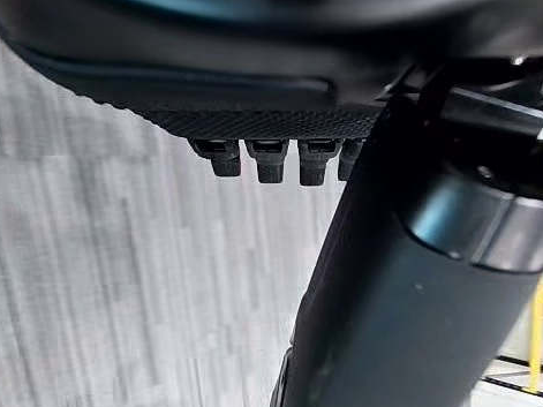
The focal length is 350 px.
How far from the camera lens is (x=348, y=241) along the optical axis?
5.5 centimetres

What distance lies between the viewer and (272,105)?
0.215ft

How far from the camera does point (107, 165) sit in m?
0.720

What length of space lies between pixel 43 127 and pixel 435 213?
73.0cm

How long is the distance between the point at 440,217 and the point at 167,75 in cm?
4.8

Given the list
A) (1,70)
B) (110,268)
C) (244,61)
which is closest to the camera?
(244,61)

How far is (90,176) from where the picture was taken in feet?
2.283

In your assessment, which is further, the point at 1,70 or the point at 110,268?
the point at 110,268

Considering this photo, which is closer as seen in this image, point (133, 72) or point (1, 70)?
point (133, 72)

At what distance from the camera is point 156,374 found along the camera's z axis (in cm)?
81.6

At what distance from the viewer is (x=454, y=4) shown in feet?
0.138

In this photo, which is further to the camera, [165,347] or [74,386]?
[165,347]

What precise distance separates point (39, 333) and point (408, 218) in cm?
75.7

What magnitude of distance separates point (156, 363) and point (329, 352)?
87.4cm

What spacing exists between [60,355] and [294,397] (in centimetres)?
74.9

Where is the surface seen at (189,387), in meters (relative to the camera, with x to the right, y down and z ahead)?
(-0.203, 0.464, 0.890)

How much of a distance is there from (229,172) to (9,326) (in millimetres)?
613

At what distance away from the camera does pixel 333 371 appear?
57 millimetres

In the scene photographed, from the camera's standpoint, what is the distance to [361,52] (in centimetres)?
5.0

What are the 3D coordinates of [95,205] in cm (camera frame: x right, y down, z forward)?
(-33.9, 0.5, 70.3)

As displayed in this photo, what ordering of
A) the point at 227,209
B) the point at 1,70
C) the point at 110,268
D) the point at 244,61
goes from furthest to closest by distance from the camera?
the point at 227,209 > the point at 110,268 > the point at 1,70 > the point at 244,61

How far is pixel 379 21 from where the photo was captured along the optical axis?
4.5 centimetres

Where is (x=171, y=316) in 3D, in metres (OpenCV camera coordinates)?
(-0.234, 0.268, 0.841)
